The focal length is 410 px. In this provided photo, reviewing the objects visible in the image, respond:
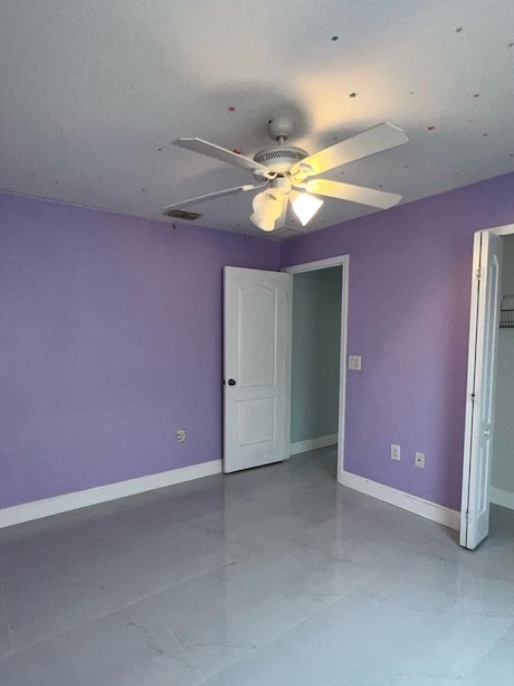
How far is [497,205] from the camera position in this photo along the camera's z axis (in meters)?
2.81

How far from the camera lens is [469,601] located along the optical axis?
2143mm

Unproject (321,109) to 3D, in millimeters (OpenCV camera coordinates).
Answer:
(274, -1018, 1907)

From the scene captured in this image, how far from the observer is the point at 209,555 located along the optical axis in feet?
8.20

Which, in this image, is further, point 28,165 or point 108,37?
point 28,165

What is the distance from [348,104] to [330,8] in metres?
0.55

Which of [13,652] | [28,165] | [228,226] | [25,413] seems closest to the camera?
[13,652]

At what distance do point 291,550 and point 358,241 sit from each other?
8.30ft

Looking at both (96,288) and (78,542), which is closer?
(78,542)

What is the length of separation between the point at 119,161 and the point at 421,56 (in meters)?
1.62

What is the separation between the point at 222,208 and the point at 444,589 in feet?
9.57

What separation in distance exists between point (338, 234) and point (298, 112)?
78.8 inches

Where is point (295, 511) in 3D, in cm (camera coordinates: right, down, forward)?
(29, 134, 318)

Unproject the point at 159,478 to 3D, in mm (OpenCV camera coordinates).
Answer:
(-890, 1230, 3597)

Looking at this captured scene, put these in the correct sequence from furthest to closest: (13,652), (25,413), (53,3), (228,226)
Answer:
1. (228,226)
2. (25,413)
3. (13,652)
4. (53,3)

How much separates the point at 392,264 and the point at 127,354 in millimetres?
2279

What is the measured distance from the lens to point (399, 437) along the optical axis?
3.34m

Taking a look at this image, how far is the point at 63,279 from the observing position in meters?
3.07

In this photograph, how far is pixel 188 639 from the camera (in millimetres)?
1786

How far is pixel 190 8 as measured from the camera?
1.34 metres

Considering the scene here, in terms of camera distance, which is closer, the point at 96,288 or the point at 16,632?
the point at 16,632

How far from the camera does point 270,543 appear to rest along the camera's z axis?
2.69 meters

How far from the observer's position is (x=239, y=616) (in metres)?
1.96
